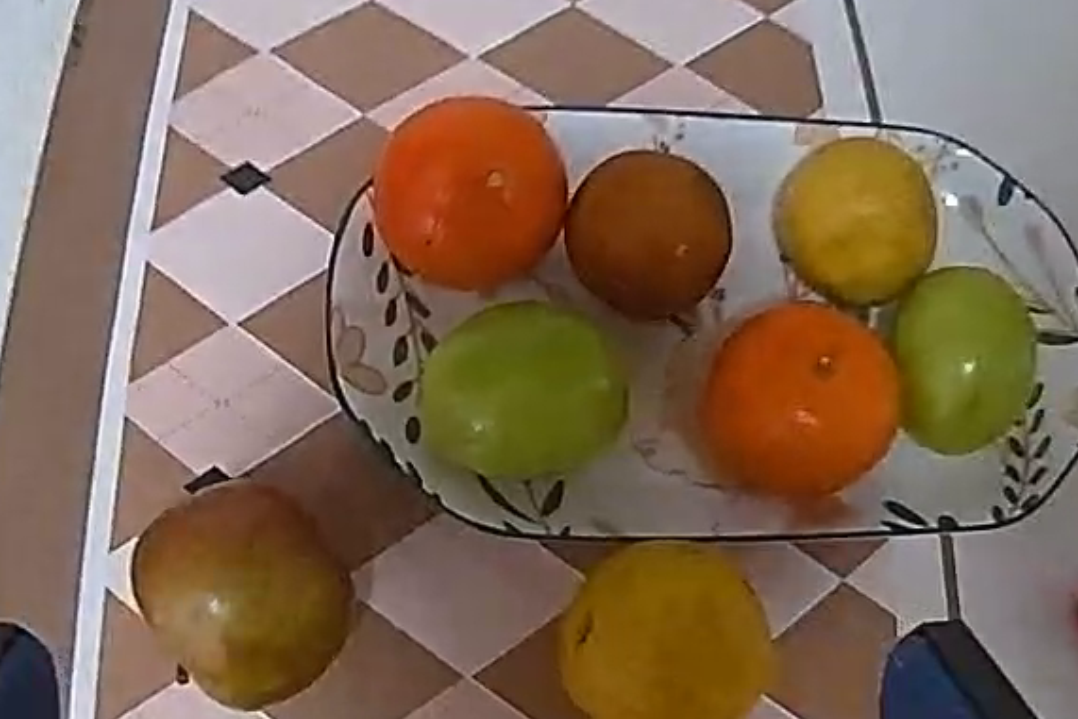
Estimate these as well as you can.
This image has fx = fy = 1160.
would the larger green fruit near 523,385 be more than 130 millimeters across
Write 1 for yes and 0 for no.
0
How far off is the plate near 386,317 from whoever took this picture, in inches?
15.3 inches
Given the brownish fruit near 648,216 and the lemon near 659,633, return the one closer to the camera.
the lemon
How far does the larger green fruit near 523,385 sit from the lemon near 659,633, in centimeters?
8.0 centimeters
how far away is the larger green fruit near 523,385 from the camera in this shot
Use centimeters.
33.1 centimeters
